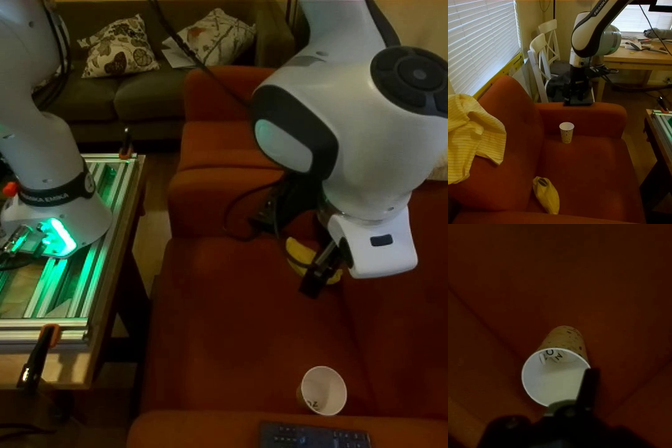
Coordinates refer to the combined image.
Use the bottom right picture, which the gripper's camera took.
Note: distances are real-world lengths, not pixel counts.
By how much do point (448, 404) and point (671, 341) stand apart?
0.35 meters

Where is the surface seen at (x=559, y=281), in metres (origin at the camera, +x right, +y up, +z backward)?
(0.000, 0.080, -0.492)

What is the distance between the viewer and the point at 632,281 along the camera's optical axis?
1.614 feet

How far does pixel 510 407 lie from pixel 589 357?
173 millimetres

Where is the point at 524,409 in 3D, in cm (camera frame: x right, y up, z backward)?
(-4.3, -9.2, -42.2)

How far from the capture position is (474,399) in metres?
0.36

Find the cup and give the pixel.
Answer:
[548, 381]

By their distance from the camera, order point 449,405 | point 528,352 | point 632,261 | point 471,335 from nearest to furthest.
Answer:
point 449,405, point 471,335, point 632,261, point 528,352

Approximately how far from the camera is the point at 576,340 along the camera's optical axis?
1.492 ft

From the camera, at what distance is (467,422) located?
0.34 metres

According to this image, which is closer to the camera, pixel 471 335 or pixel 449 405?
pixel 449 405

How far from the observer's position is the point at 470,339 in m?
0.43

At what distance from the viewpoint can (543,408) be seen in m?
0.46

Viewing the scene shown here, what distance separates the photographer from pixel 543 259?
48.2 centimetres

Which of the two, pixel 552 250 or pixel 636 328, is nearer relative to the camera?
pixel 552 250

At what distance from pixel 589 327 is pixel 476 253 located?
0.627 feet

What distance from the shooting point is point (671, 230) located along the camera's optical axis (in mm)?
468

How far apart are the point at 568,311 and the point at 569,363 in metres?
0.10
